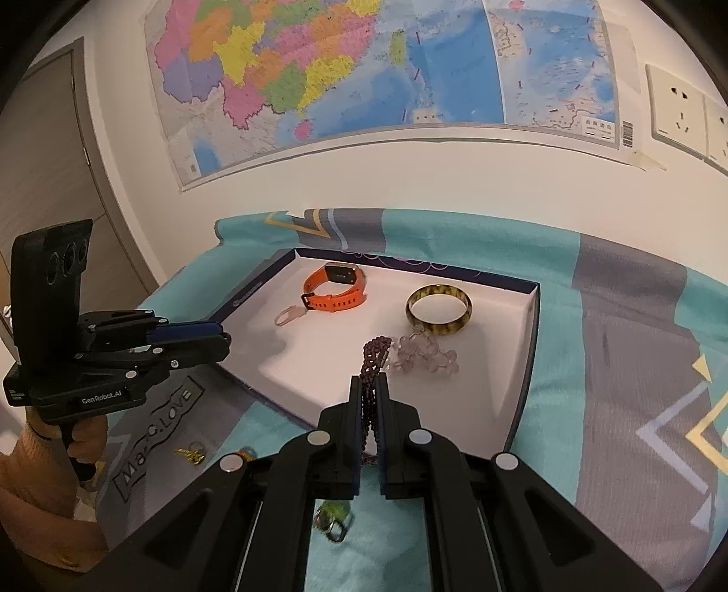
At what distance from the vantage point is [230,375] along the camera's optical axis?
8.39 inches

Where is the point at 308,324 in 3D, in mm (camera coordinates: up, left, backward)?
(-9, 59, -278)

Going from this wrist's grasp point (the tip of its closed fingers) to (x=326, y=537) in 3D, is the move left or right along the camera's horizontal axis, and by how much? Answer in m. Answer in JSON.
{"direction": "left", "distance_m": 0.025}

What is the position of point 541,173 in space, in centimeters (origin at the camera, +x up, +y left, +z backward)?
(15.4, -19.0, -23.1)

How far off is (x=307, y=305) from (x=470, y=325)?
16.5 centimetres

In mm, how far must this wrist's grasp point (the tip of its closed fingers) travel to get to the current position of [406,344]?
104

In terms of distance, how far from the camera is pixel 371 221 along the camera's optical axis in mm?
367

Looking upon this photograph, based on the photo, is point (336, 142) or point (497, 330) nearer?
point (497, 330)

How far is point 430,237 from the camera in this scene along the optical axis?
33.6 cm

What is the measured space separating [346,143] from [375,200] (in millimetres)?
91

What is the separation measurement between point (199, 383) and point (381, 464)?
24.7cm

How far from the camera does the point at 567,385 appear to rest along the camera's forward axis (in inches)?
6.54

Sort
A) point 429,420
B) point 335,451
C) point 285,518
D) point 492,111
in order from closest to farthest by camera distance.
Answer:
1. point 285,518
2. point 335,451
3. point 429,420
4. point 492,111

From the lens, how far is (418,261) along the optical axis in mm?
272

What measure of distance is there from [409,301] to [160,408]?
283 millimetres

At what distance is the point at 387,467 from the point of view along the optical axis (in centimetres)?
7.0

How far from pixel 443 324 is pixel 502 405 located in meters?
0.084

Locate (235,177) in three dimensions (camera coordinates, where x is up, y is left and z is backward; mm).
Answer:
(279, 266, -472)

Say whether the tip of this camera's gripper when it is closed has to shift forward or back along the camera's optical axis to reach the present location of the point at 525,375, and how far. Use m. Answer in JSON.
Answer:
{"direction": "forward", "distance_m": 0.032}

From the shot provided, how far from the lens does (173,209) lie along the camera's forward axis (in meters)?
0.696

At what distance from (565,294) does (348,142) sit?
1.059ft

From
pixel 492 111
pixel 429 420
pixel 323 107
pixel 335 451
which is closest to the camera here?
pixel 335 451

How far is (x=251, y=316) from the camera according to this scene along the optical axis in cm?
30.0

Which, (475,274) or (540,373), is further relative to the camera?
(475,274)

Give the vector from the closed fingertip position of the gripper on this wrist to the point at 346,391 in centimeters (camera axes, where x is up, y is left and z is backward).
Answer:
(-2.3, 1.7, -8.0)

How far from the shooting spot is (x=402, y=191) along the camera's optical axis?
338mm

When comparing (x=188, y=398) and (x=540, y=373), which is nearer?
(x=540, y=373)
